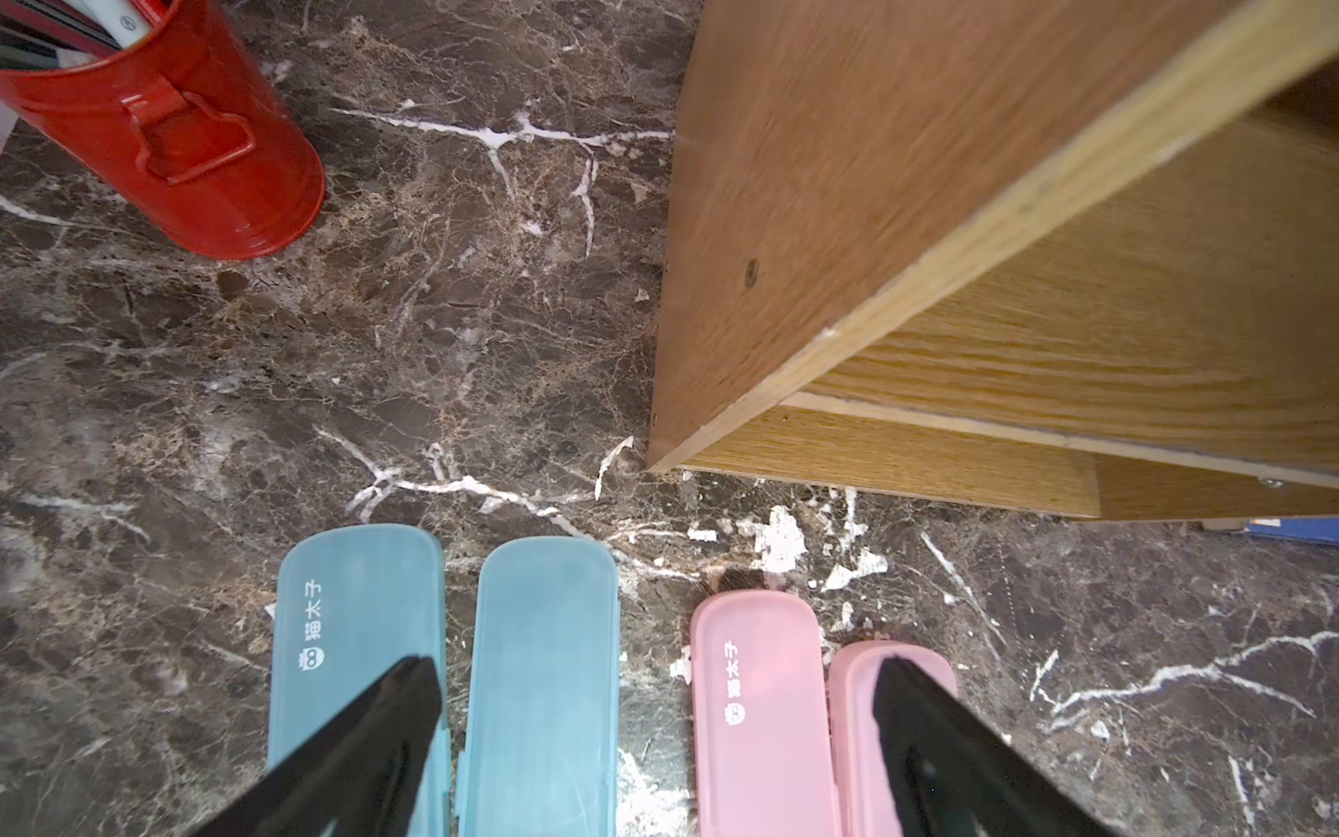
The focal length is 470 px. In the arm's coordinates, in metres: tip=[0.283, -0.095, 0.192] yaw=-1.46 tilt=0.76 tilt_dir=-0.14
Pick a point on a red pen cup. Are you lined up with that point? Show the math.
Red pen cup: at (181, 144)
Going straight down, the gripper lands at: (583, 602)
Gap right in the picture: about -0.185 m
Gap up in the picture: about 0.186 m
Picture right, in the arm's axes = (cos(yaw), sin(yaw)) = (cos(-1.46), sin(-1.46)) = (0.111, -0.994)
Picture up, in the arm's axes = (-sin(yaw), cos(yaw)) = (0.994, 0.111)
Move = gap right * picture right + gap up * picture up = -0.185 * (0.111, -0.994) + 0.186 * (0.994, 0.111) = (0.164, 0.205) m
New position = tip + move = (0.283, -0.095) + (0.164, 0.205) = (0.447, 0.110) m
Distance to move = sqrt(0.164^2 + 0.205^2) = 0.263 m
Lined up (within 0.02 m)? 0.263 >= 0.02, so no
